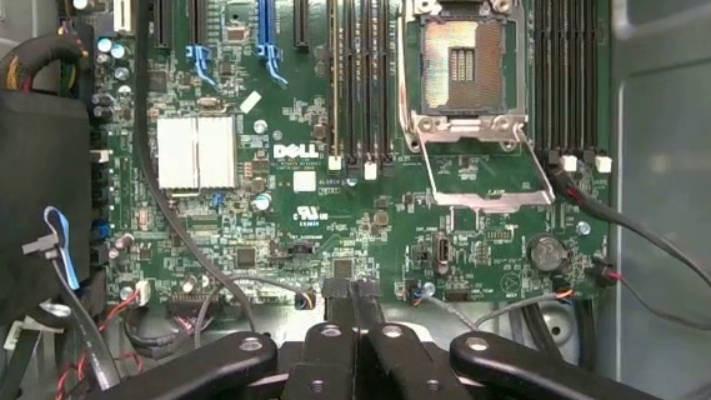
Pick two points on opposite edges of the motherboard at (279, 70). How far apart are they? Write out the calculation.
True span ~ 30.8 cm
Opposite edges: (96, 72), (608, 67)
Span in the image = sqrt((608 - 96)**2 + (72 - 67)**2) = 512 px
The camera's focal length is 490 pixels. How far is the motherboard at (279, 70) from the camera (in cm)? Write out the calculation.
Distance from the camera = focal length * true span / span in the image = 490 * 30.8 / 512 = 29.5 cm
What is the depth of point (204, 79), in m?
0.28
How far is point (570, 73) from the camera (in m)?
0.29
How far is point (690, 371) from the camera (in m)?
0.24
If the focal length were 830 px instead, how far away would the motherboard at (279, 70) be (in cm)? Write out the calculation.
Distance from the camera = focal length * true span / span in the image = 830 * 30.8 / 512 = 49.9 cm
